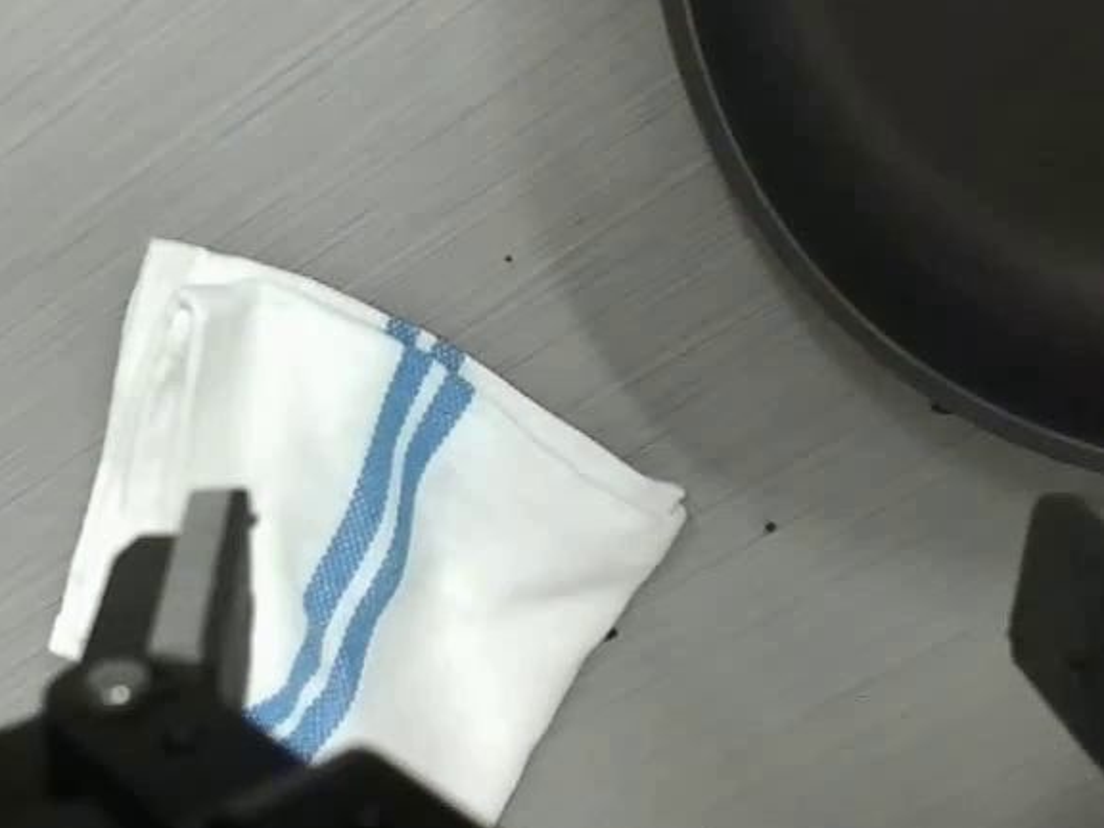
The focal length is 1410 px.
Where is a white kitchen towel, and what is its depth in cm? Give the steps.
Pixel: (462, 537)
Endpoints: (106, 433), (598, 641)
Apparent span = sqrt((598 - 106)^2 + (641 - 433)^2) = 534 px
Actual span: about 15.3 cm
Depth = focal length * actual span / apparent span = 1410 * 15.3 / 534 = 40.4 cm
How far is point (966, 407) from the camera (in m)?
0.328
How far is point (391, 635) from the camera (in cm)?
39.3
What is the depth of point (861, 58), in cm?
35.7
